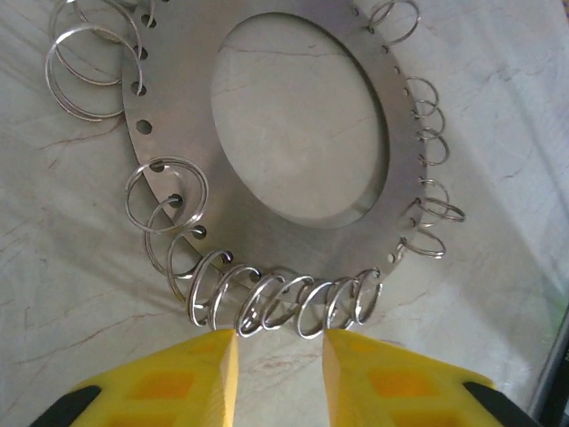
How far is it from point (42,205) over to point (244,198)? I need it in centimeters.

5.7 centimetres

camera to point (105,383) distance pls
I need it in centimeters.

6.5 centimetres

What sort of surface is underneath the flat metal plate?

A pale, marble-patterned surface

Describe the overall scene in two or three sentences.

A flat, silvery metal plate with a big oval-looking opening lies on a pale, marble-patterned surface. Many shiny metal rings are threaded through small holes around its outer edge. Two yellow gripper fingers reach in from the bottom of the view.

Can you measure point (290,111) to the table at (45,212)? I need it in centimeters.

9.0 centimetres

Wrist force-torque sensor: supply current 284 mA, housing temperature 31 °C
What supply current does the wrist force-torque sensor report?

284 mA

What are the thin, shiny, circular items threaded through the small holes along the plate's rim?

Metal rings

